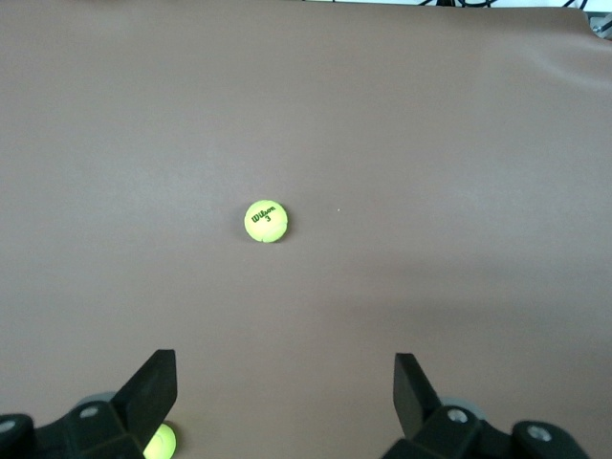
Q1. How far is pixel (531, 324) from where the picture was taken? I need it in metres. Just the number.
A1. 0.64

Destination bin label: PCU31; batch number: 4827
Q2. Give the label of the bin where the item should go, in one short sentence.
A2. The item should go in the bin labelled PCU31.

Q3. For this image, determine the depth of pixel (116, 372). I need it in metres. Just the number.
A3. 0.64

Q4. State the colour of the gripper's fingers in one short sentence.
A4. The gripper's fingers are black.

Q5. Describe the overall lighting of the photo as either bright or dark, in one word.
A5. Bright

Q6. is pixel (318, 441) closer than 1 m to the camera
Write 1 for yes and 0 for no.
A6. 1

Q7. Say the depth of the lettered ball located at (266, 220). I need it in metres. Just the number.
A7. 0.57

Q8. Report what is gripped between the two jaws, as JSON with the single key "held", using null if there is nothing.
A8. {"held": null}

